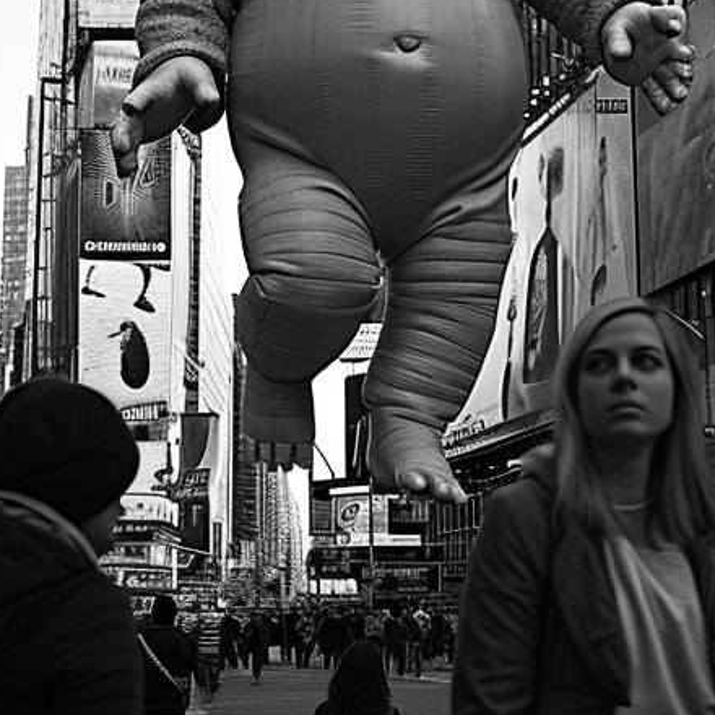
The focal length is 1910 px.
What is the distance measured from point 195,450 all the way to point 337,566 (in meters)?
49.7

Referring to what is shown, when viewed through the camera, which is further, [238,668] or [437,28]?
[238,668]

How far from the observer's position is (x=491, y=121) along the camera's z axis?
4.90 m

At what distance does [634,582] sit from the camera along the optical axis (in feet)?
10.3

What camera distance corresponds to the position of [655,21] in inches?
192

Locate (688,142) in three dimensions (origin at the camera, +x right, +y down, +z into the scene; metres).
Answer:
(8.76, -5.69, 50.05)

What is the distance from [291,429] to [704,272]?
1836 inches

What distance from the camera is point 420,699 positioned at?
1076 inches

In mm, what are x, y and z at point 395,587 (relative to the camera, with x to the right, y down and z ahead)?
(1345, 7896, 66859)

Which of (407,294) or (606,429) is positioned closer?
(606,429)

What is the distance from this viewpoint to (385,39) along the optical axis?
477 centimetres

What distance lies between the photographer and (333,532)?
60730mm

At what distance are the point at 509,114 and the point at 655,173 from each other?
4892 cm

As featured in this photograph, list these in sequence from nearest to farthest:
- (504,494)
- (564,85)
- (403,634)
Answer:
(504,494), (564,85), (403,634)

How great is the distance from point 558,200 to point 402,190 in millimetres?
56164

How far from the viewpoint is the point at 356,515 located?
51.2m

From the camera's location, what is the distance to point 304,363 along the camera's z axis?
5077 millimetres

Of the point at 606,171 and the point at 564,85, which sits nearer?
the point at 564,85

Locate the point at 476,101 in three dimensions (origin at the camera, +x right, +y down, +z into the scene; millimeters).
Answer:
(303, -651, 4833)

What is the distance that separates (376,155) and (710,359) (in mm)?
45989

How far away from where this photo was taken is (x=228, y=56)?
16.4ft

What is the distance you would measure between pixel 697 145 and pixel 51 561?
47778 mm

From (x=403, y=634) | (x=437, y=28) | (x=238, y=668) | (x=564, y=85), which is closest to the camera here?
(x=437, y=28)
